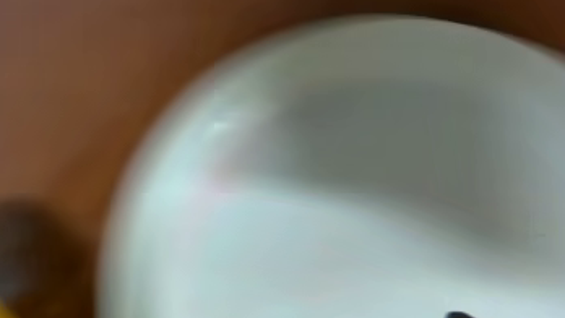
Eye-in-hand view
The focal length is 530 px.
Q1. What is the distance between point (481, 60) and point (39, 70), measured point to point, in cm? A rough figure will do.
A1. 21cm

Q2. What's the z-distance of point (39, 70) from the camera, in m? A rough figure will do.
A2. 0.27m

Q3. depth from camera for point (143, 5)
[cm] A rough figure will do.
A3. 24cm

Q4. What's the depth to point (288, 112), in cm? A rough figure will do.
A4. 20cm

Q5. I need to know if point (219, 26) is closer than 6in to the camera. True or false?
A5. False

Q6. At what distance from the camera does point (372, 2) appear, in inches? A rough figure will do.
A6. 8in

